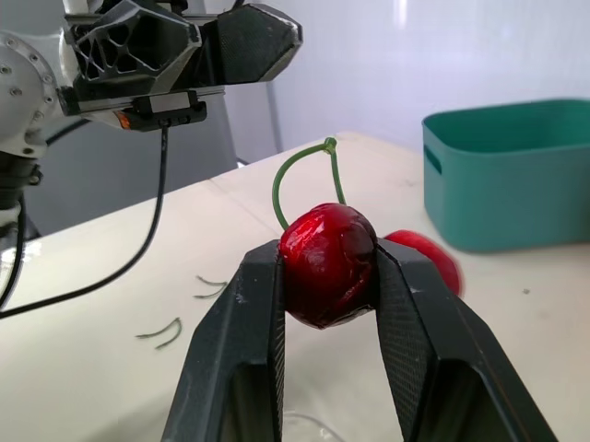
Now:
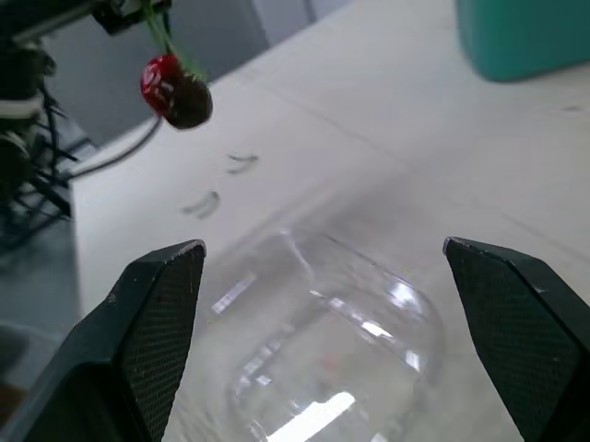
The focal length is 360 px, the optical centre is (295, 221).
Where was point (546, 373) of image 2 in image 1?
on the gripper
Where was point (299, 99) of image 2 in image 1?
[273, 226]
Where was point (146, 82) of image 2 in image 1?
moved
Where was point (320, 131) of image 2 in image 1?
hidden
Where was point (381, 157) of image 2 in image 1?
hidden
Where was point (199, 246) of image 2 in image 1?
on the gripper
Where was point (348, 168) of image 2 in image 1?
hidden
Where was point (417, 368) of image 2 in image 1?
out of view
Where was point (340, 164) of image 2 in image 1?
hidden
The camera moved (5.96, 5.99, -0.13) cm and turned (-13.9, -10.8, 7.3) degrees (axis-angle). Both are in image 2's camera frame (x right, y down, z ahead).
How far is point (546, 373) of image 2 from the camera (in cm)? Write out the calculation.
Match in image 1: it moves with the camera, so can't triangulate
Depth by eye ≈ 6.3 cm
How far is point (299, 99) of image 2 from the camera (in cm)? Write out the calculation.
Match in image 1: (273, 226)
Lens distortion: small
Corrected for the turn = (273, 226) rotated by (13.9, 10.8, -7.3) degrees = (337, 135)
Disparity in x = 337 − 299 = 38 px
Pixels from centre = 337 − 295 = 42 px
Depth = (focal length × move right − pixels from centre × move ahead) ÷ disparity = (360 × 5.96 − 42 × (-0.13)) ÷ 38 = (2145.6 − (-5.46)) ÷ 38 = 2151.06 ÷ 38 = 56.6 cm
